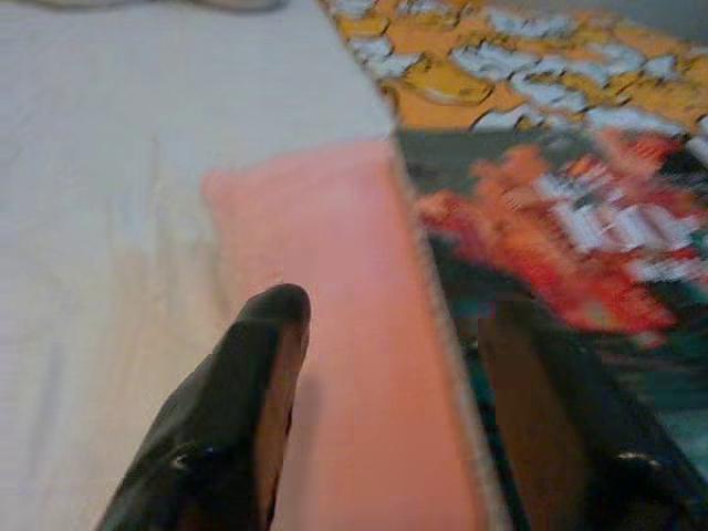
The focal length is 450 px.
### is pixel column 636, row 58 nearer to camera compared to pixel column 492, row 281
Nope.

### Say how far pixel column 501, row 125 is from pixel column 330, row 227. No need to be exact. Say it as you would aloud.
Forty-two centimetres.

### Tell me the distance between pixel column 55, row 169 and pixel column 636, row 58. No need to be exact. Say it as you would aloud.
Ninety-five centimetres.

